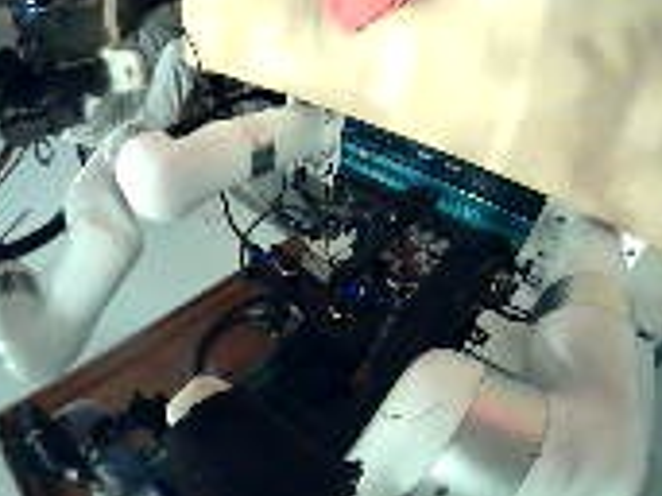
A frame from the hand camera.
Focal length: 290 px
The range from the camera to the point at (x=458, y=404) is one hundred forty-two millimetres.
From the viewpoint of this photo, the point at (x=385, y=17) is two hundred sixty-one millimetres away.
The distance of the point at (x=315, y=288) from the point at (x=501, y=160) is about two hundred thirty-six millimetres.
Measured from the camera, the point at (x=238, y=52) is four hundred fifty-five millimetres away.
Looking at the point at (x=315, y=288) and the point at (x=458, y=377), what sits nearer the lens is the point at (x=458, y=377).
